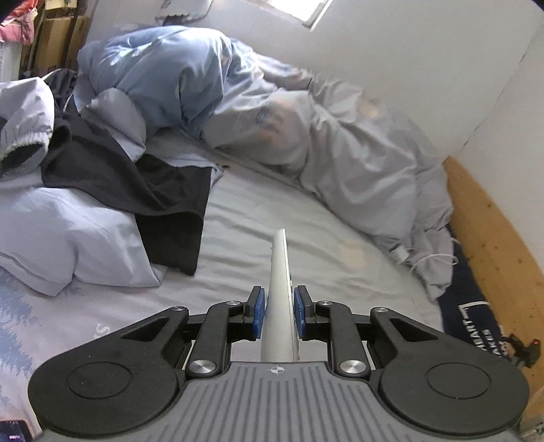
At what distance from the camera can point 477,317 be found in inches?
25.33

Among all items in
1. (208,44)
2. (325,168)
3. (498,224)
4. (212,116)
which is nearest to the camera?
(208,44)

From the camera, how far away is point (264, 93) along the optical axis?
2.237 ft

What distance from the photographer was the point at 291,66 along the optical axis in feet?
2.834

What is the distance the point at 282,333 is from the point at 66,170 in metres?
0.395

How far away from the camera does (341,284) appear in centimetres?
57.4

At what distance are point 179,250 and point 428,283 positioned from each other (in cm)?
80.3

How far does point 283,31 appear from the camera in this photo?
82.5 cm

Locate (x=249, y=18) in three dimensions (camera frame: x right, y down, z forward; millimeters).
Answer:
(-126, -903, 779)

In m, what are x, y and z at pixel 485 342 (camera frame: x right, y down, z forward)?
(0.661, 0.349, 0.556)

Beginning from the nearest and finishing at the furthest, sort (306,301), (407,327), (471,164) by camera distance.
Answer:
(407,327) < (306,301) < (471,164)

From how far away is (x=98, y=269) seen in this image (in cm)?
29.2

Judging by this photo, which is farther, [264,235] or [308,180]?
[308,180]

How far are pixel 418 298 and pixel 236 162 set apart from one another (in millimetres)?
696

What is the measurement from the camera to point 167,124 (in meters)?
0.587

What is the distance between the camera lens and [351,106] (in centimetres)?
82.3

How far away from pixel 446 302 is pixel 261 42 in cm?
125.7

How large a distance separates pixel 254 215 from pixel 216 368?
0.528 metres

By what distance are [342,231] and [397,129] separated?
49.1 centimetres

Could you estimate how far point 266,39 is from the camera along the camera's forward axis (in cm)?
84.6

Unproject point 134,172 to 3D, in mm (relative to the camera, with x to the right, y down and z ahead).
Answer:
(-248, -104, 376)

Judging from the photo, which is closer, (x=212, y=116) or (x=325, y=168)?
(x=212, y=116)

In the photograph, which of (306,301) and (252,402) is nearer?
(252,402)
